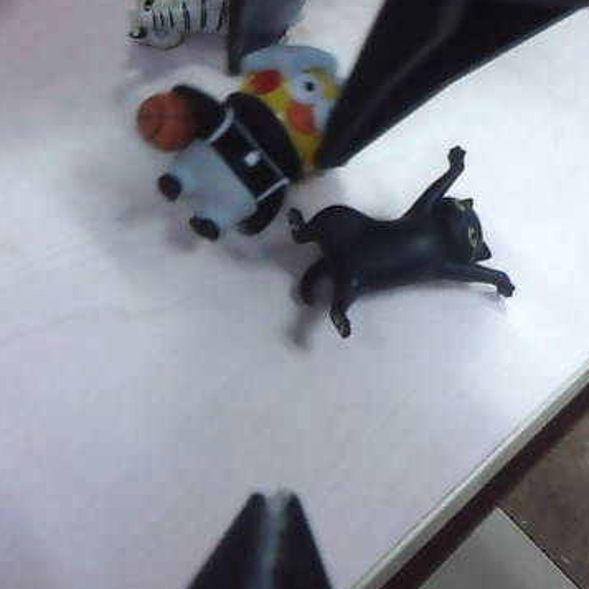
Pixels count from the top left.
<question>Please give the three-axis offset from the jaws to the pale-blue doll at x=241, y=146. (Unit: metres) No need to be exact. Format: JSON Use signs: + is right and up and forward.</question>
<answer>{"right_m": -0.02, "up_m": 0.00, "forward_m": 0.12}</answer>
